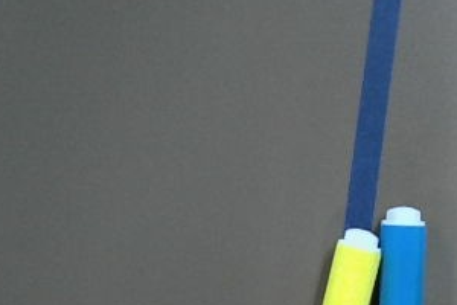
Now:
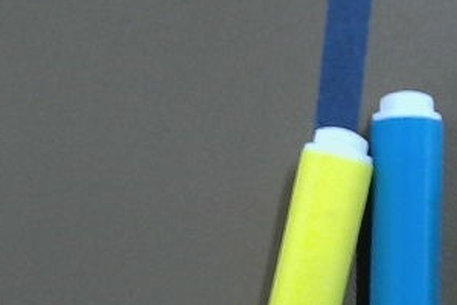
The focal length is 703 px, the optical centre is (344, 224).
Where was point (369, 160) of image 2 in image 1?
[379, 251]
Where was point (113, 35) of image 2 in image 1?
[213, 161]
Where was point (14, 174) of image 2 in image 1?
[147, 250]
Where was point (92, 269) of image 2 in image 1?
out of view
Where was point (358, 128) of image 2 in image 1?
[372, 225]
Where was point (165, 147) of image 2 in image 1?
[246, 234]
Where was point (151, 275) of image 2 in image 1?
out of view
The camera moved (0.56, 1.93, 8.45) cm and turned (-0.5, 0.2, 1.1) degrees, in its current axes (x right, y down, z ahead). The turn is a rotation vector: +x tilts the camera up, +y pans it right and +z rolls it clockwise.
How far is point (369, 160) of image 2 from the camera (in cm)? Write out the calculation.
Match in image 1: (379, 251)
Lens distortion: small
Corrected for the turn = (379, 251) rotated by (0.5, -0.2, -1.1) degrees = (377, 244)
Shift in y = 244 - 160 = 84 px
Pixels from centre = 244 - 224 = 20 px
Depth = (focal length * move down - pixels from centre * move ahead) / shift = (703 * 1.93 - 20 * 8.45) / 84 = (1356.79 - 169) / 84 = 1187.79 / 84 = 14.1 cm
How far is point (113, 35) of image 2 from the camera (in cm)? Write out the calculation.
Match in image 1: (213, 161)
Lens distortion: small
Corrected for the turn = (213, 161) rotated by (0.5, -0.2, -1.1) degrees = (209, 157)
Shift in y = 157 - 35 = 122 px
Pixels from centre = 157 - 224 = -67 px
Depth = (focal length * move down - pixels from centre * move ahead) / shift = (703 * 1.93 - (-67) * 8.45) / 122 = (1356.79 - (-566.15)) / 122 = 1922.94 / 122 = 15.8 cm
